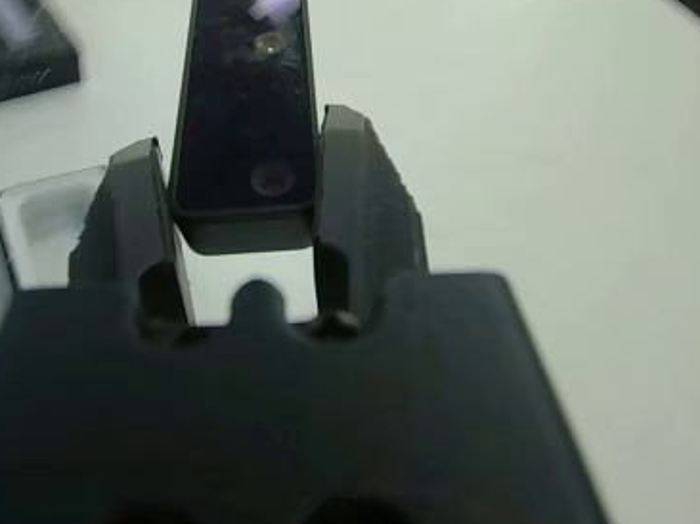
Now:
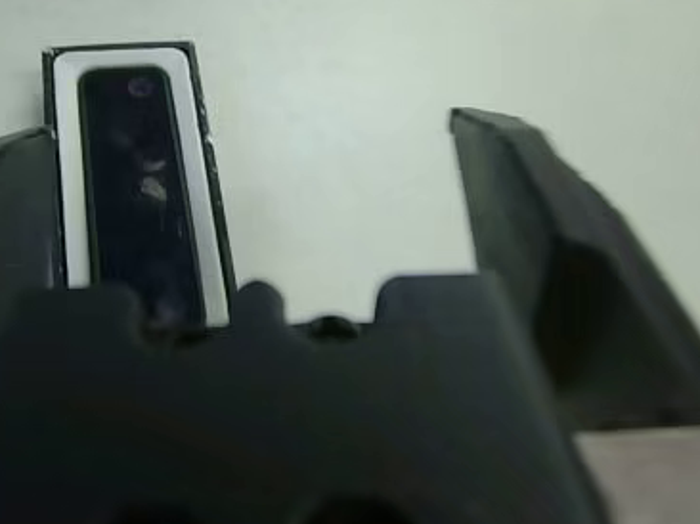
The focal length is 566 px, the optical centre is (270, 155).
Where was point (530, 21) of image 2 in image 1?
[356, 106]
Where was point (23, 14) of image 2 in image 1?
out of view
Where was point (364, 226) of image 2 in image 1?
[268, 275]
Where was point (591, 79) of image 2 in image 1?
[410, 136]
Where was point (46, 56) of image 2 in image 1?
out of view
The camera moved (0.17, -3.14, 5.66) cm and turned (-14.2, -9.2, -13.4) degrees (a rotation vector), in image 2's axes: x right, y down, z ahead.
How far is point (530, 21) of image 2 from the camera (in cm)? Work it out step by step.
Match in image 1: (356, 106)
Lens distortion: small
With the camera's turn undone = (356, 106) rotated by (14.2, 9.2, 13.4) degrees = (486, -10)
Disparity in x = 486 - 530 = -44 px
Pixels from centre = 486 - 270 = 216 px
Depth = (focal length · move right - pixels from centre · move ahead) / disparity = (566 · 0.17 - 216 · 5.66) / (-44) = (96.22 - 1222.56) / (-44) = -1126.34 / (-44) = 25.6 cm
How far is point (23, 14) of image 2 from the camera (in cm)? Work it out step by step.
Match in image 1: out of view, so can't triangulate
Estimated depth ≈ 20.7 cm
